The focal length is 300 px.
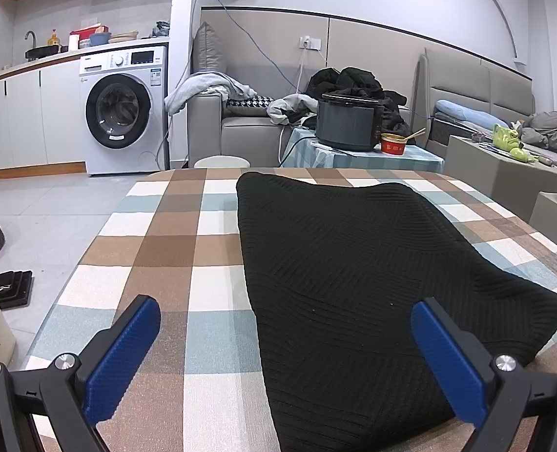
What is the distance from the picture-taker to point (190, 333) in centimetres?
22.5

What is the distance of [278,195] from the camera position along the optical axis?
1.443ft

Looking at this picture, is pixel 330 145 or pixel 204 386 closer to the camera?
pixel 204 386

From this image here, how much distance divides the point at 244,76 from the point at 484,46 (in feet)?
9.950

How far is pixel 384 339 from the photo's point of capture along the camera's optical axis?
215 millimetres

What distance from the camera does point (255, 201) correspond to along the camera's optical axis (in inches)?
16.34

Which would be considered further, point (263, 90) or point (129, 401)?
point (263, 90)

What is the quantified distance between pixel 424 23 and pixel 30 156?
14.141 ft

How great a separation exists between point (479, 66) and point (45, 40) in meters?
4.981

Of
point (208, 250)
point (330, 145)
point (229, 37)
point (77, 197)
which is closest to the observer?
point (208, 250)

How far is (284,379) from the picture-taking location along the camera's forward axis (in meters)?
0.182

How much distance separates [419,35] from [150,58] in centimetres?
277.7

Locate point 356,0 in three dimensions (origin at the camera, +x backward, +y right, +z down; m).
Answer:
(-2.417, 0.807, -2.314)

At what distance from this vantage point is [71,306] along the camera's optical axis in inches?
8.94

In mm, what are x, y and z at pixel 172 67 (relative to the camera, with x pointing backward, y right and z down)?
(-1881, -770, -1145)

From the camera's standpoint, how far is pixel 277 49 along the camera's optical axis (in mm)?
2573

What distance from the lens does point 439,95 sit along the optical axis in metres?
2.955

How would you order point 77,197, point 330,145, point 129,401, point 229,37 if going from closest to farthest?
point 129,401
point 330,145
point 77,197
point 229,37

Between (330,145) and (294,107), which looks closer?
(330,145)

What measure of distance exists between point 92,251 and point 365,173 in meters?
0.551

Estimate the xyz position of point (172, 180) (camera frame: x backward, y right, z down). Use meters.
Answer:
(-0.532, -0.196, -0.083)

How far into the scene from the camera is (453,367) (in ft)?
0.259

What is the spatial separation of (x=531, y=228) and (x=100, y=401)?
678 millimetres
